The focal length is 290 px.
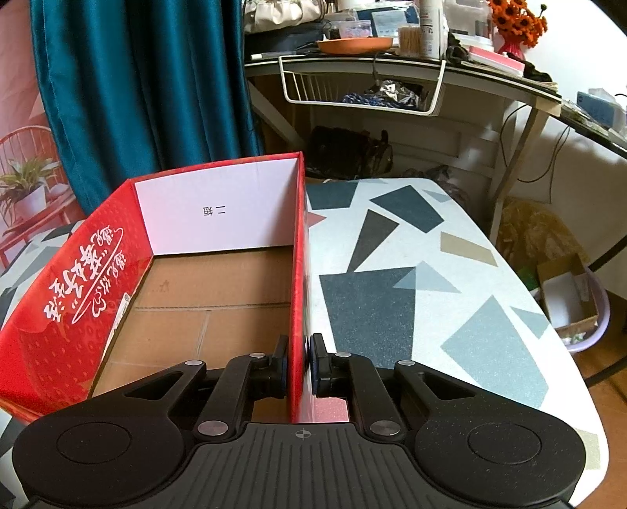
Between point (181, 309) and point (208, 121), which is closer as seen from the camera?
point (181, 309)

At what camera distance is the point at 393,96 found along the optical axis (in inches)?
20.89

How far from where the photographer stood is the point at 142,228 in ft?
1.148

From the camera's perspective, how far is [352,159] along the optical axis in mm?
901

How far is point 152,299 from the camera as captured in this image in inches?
12.87

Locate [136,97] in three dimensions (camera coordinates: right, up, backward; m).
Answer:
(-0.322, 0.344, -0.423)

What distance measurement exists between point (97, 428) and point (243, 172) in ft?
1.034

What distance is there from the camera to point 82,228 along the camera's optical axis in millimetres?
233

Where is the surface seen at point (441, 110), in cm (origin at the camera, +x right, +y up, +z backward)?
(50.5, 59.8, -86.0)

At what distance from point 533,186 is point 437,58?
0.738 m

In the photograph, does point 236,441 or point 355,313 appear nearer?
point 236,441

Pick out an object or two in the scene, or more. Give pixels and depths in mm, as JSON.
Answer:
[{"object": "box", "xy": [219, 207], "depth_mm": 345}]

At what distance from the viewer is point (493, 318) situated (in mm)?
278

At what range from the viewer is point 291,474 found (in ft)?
0.145

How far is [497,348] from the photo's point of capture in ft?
0.820

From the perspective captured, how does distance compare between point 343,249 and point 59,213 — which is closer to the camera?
point 343,249

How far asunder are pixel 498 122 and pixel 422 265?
2.832 ft

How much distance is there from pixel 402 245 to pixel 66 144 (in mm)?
674
